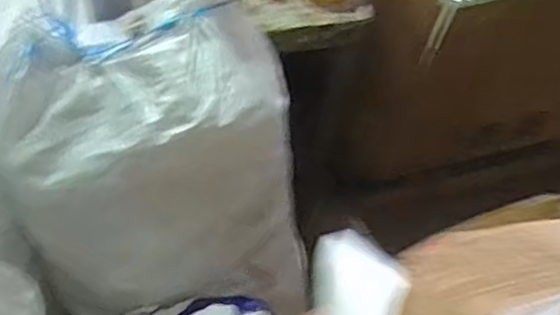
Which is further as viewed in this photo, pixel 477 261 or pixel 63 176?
pixel 63 176

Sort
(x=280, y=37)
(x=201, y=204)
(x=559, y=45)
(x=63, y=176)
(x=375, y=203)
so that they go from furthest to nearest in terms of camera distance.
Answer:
(x=375, y=203), (x=559, y=45), (x=280, y=37), (x=201, y=204), (x=63, y=176)

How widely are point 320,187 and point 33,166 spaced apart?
0.659 metres

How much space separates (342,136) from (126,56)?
57.4 centimetres

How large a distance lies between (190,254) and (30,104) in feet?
1.048

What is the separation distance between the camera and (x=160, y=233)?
821 mm

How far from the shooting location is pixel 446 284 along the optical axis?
1.830ft

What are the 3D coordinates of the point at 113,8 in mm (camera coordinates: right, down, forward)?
(-242, -217, 849)

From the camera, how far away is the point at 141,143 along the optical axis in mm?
714

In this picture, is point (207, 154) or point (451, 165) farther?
point (451, 165)

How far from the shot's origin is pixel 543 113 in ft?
4.468

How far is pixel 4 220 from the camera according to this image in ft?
2.688

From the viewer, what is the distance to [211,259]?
891 millimetres

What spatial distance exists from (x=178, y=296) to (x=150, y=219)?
0.168 m

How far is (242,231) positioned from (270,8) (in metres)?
0.342

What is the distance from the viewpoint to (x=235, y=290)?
936mm

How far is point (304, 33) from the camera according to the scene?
0.918m

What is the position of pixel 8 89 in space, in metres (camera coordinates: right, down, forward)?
(-0.334, -0.086, 0.697)

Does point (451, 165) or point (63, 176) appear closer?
point (63, 176)

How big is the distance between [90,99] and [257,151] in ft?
0.786

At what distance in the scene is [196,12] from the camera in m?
0.767

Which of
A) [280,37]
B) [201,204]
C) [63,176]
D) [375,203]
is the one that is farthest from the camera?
[375,203]

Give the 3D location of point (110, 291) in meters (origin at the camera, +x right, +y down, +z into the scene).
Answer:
(-0.263, 0.209, 0.891)
